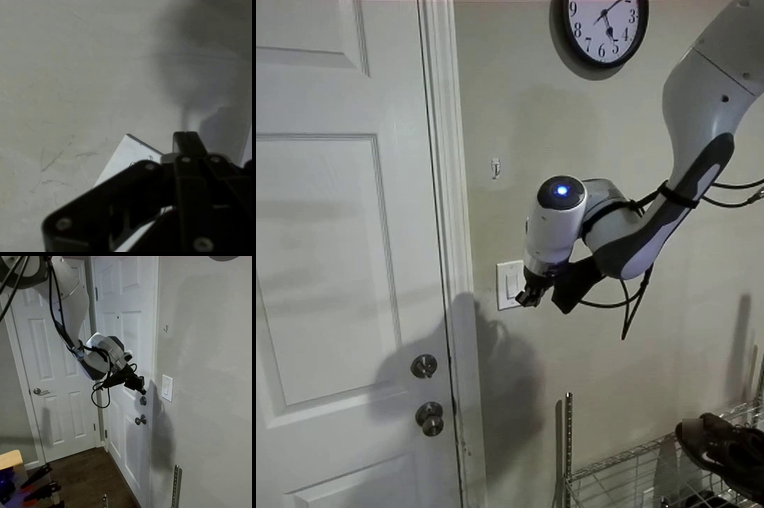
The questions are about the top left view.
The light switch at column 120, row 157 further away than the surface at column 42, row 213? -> yes
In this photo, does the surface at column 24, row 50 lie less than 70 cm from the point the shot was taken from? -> yes
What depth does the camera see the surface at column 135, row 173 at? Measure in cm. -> About 11.5 cm.
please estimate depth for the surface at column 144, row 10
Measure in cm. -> 44.3 cm, roughly.
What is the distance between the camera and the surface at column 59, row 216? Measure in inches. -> Maybe 3.5 in.
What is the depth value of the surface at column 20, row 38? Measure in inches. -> Close to 14.0 in.
